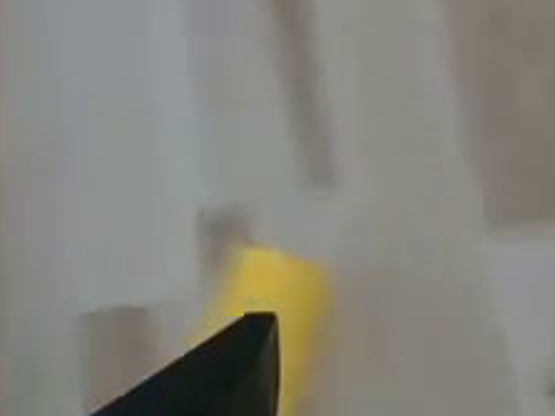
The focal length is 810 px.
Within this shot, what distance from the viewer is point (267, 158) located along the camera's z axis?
0.253 m

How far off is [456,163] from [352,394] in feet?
0.241

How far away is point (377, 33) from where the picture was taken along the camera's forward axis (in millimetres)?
256

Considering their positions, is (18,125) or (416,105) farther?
(18,125)

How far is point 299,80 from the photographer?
25.8cm

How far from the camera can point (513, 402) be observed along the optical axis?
212 mm

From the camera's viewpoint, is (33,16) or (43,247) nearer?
(43,247)

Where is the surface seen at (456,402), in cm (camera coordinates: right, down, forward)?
(4.9, 5.3, 21.6)

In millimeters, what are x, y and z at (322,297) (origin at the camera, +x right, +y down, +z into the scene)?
(13, 26, 231)

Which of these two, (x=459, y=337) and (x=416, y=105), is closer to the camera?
(x=459, y=337)

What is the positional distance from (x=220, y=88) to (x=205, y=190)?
3.5 cm

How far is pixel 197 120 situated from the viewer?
26.4 cm

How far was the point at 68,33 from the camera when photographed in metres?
0.288

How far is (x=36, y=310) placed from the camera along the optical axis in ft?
0.853

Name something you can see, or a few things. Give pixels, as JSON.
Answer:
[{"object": "yellow bar", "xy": [272, 305]}]

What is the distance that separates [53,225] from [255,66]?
0.082 meters

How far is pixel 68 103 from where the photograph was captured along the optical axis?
280 mm

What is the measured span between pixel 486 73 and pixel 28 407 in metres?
0.170
